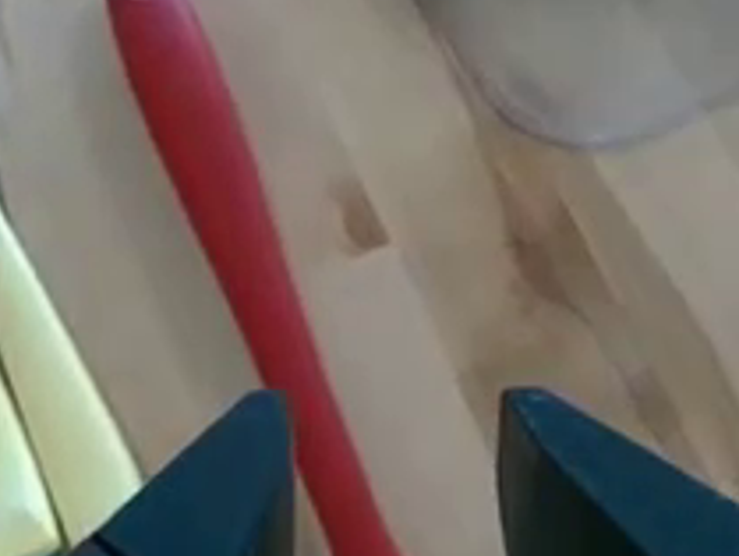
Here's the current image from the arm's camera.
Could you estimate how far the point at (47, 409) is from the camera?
25.9 centimeters.
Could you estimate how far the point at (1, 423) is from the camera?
25.7 centimeters.
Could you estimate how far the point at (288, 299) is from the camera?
27.4 centimeters.
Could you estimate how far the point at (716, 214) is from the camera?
28.8 centimeters.
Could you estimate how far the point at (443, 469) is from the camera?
26.3 centimeters.
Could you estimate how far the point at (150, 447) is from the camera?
26.4 centimeters.
